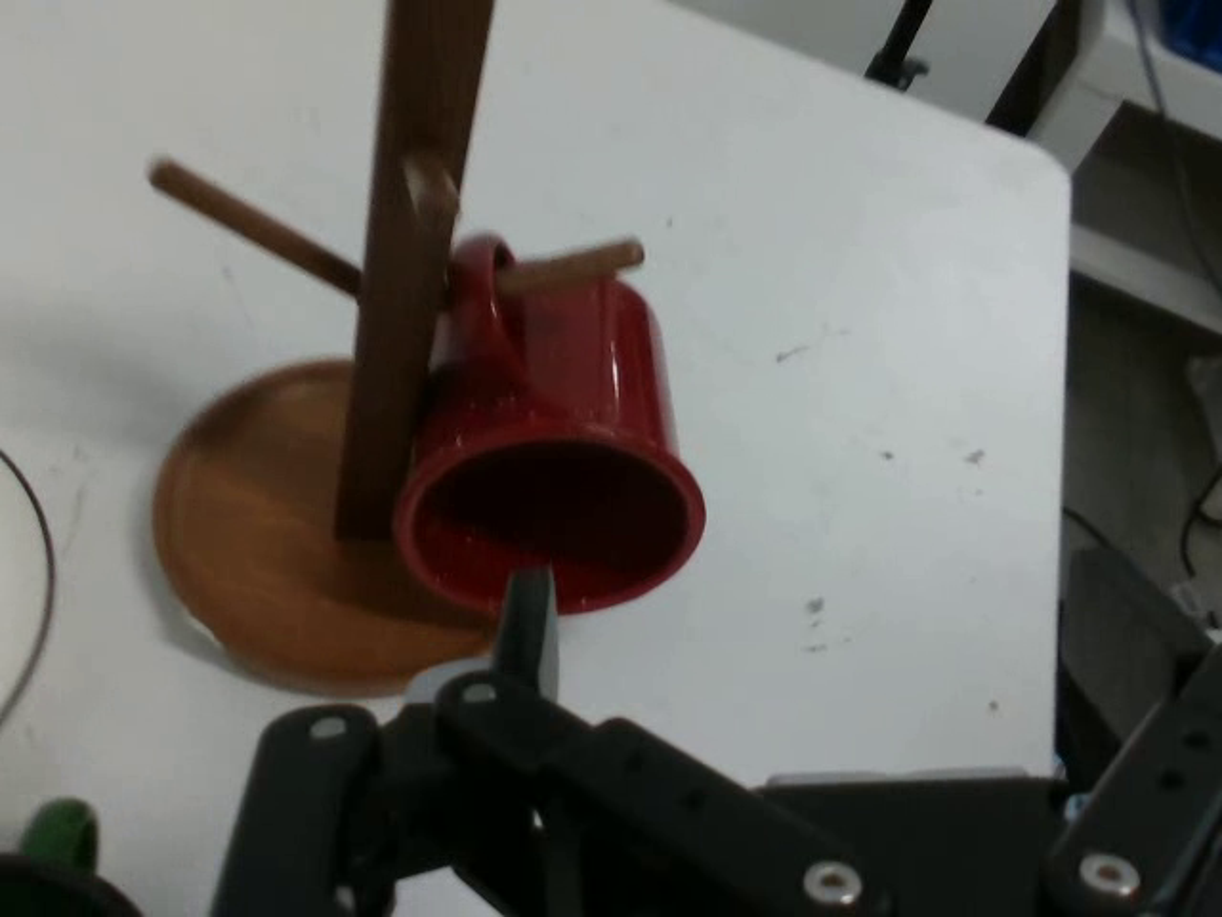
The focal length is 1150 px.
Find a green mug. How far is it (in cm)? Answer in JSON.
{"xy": [63, 835], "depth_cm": 30.8}
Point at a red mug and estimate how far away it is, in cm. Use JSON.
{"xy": [573, 459], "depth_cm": 42.9}
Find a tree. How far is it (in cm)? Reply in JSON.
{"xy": [413, 266], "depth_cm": 31.8}
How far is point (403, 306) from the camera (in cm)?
33.0
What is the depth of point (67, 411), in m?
0.448
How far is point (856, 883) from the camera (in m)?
0.093
